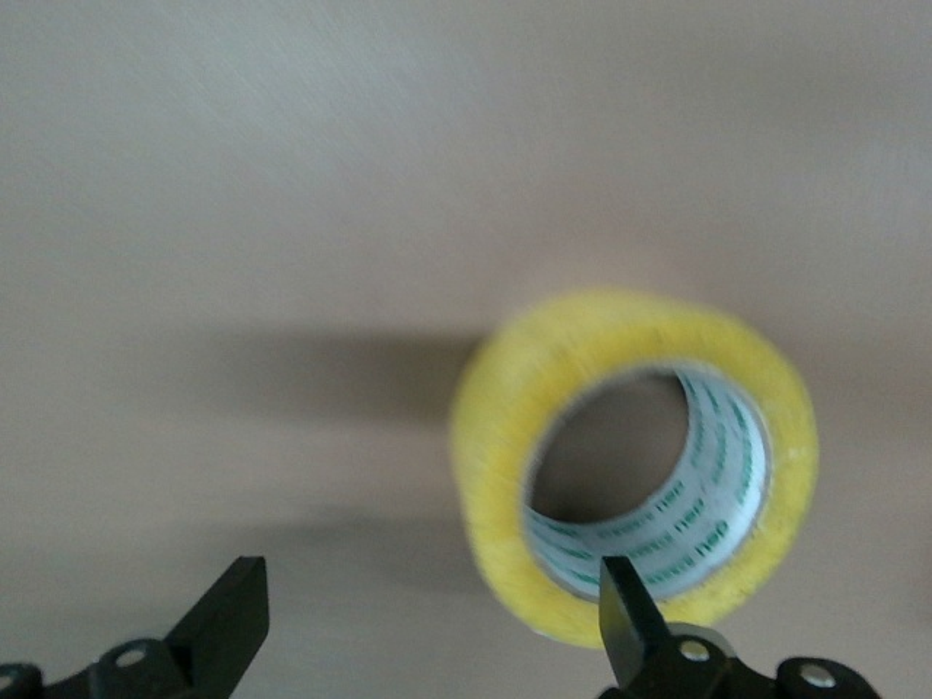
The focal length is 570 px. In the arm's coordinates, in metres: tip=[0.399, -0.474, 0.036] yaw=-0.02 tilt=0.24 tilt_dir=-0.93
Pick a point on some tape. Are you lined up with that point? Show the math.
Tape: at (717, 527)
Going straight down, the gripper lands at: (424, 496)
Gap right in the image ≈ 0.095 m
Gap up in the image ≈ -0.003 m
Image right, in the arm's axes = (cos(yaw), sin(yaw)) = (cos(-0.02), sin(-0.02)) = (1.000, -0.020)
Image up, in the arm's axes = (-sin(yaw), cos(yaw)) = (0.020, 1.000)
Move = gap right × image right + gap up × image up = 0.095 × (1.000, -0.020) + (-0.003) × (0.020, 1.000) = (0.095, -0.005) m
New position = tip + move = (0.399, -0.474) + (0.095, -0.005) = (0.494, -0.479) m
Distance to move = √(0.095² + (-0.005)²) = 0.095 m
Lined up (within 0.02 m)? 0.095 ≥ 0.02, so no
